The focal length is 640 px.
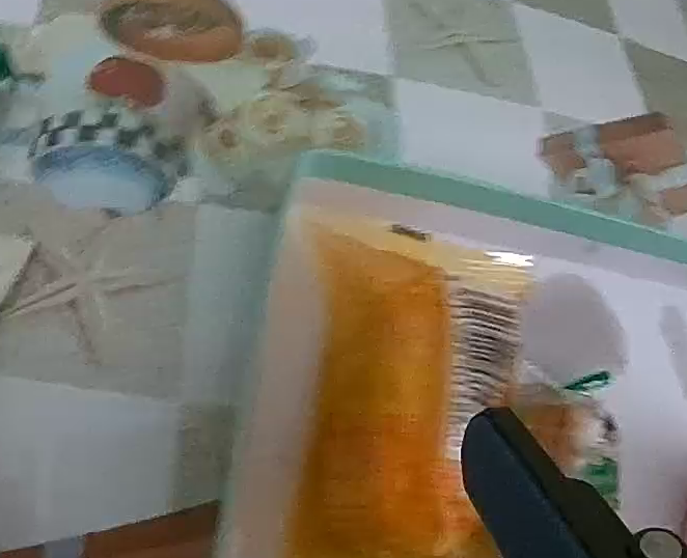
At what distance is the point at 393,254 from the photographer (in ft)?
0.578

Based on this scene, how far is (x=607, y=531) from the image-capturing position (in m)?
0.081

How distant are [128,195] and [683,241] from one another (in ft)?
0.656

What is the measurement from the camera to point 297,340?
18.4cm

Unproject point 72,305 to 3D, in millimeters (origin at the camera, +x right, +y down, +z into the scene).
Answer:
(-78, 8, 173)

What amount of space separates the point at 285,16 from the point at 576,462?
0.605 feet

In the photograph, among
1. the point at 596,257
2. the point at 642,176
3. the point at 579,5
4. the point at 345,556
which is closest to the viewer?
the point at 345,556

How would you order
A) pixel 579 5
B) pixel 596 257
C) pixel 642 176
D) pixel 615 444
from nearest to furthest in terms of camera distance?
pixel 615 444
pixel 596 257
pixel 642 176
pixel 579 5

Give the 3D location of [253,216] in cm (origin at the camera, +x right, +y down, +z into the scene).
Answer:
(-2.8, -2.0, 20.0)

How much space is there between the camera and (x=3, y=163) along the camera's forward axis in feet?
0.585

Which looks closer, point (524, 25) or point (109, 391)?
point (109, 391)

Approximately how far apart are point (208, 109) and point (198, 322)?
2.90 inches

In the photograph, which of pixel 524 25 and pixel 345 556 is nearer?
pixel 345 556

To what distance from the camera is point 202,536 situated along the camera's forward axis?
166 millimetres

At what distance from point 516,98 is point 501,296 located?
0.375 feet

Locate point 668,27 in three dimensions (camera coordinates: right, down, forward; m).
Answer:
(0.193, -0.134, 0.310)

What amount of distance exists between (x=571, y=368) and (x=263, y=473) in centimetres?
11.6

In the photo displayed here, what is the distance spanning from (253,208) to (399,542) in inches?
4.38

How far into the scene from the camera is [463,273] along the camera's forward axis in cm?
17.5

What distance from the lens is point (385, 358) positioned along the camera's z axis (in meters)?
0.158

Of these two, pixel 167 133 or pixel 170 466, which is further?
pixel 167 133

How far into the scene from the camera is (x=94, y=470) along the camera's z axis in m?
0.162

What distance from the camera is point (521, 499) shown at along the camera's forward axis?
0.311 ft
